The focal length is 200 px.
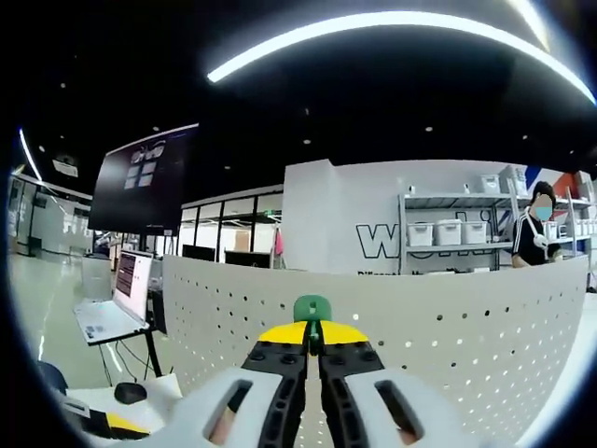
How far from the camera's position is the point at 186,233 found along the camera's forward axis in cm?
475.1

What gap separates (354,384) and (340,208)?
2.78 metres

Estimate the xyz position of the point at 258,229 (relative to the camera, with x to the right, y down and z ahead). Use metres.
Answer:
(-1.038, -0.005, 3.939)

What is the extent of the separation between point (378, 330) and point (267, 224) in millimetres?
3845

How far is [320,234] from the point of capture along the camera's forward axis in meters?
2.70

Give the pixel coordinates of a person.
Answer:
(534, 233)

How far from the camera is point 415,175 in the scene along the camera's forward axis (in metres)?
2.39

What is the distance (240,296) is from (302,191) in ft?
9.09

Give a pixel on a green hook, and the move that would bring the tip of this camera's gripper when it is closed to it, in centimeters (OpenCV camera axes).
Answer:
(312,308), offset (-1.0, -0.4, -0.7)

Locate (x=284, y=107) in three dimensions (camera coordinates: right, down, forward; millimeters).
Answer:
(-317, -1498, 2088)

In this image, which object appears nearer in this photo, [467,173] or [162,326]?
[162,326]

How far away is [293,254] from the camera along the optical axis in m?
2.79

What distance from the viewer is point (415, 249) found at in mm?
1806

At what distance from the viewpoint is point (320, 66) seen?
4.818ft

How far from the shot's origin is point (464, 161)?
2093 mm

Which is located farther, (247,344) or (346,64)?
(346,64)

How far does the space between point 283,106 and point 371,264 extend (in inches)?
91.17

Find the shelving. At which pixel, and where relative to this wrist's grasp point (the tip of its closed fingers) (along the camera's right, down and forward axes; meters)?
[466,247], offset (1.607, 0.134, 1.429)

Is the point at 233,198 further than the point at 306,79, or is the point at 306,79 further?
the point at 233,198

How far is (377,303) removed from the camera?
0.16m

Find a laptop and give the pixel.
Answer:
(131,285)

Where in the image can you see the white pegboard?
(448, 327)
